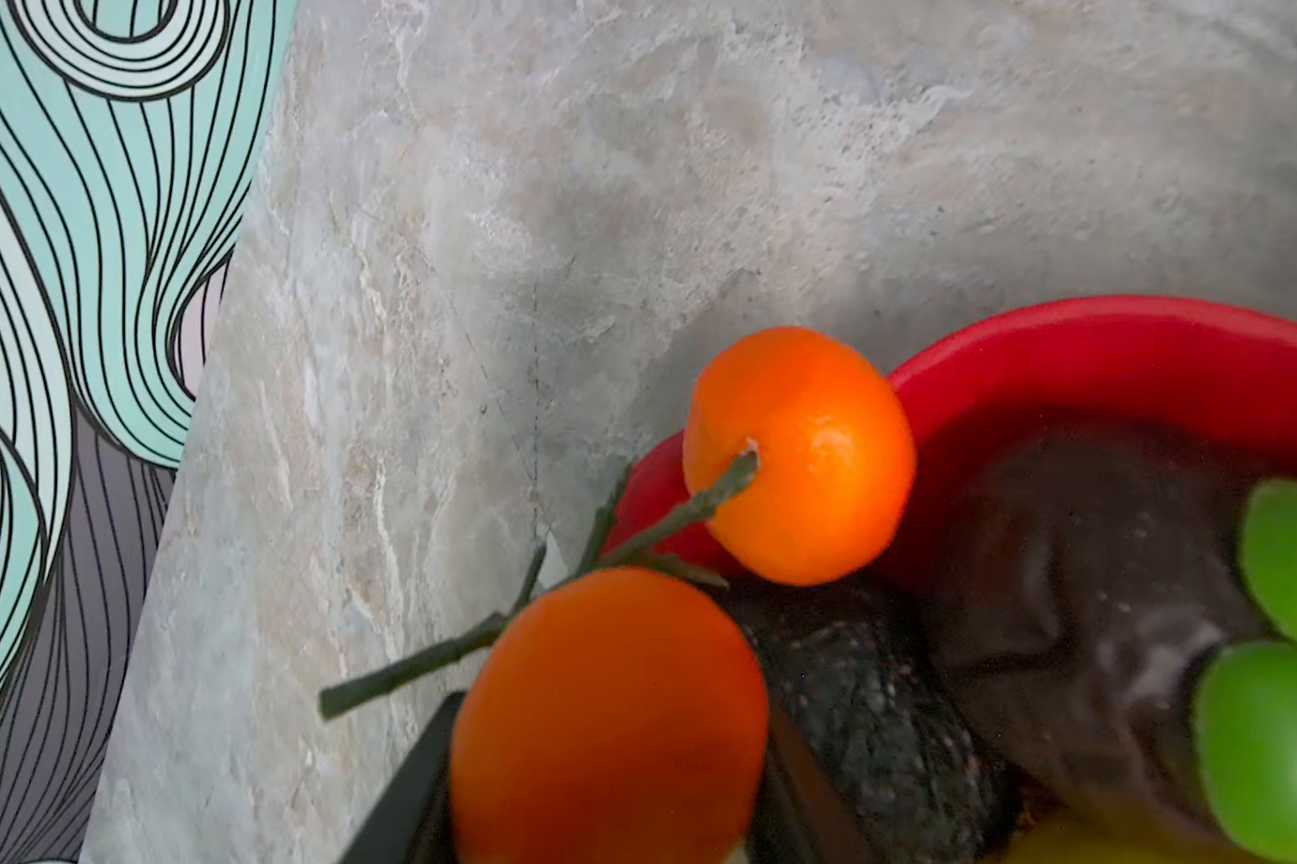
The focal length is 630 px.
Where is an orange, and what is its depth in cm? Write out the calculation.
Position in the image: (610, 720)
Endpoints: (453, 737), (765, 737)
Apparent size = 765 - 453 = 312 px
Physical size ≈ 3.7 cm
Distance = focal length * physical size / apparent size = 630 * 3.7 / 312 = 7.5 cm
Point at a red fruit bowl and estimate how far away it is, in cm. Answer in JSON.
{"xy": [1237, 376], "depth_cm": 10.0}
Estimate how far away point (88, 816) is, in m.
0.506
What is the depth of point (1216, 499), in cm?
8.6
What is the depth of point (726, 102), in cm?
20.3
